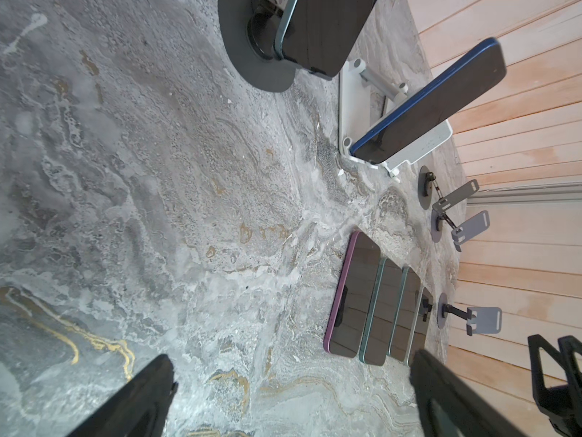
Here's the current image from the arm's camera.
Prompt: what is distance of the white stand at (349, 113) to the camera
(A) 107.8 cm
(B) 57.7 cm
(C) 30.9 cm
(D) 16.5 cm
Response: C

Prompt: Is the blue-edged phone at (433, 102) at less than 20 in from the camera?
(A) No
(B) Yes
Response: B

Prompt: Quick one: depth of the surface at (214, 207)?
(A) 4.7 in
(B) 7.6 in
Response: B

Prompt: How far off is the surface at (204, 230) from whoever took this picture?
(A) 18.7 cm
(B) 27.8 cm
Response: A

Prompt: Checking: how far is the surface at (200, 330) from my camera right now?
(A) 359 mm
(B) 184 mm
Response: B

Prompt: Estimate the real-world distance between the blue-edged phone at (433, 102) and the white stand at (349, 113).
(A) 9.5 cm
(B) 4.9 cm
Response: A

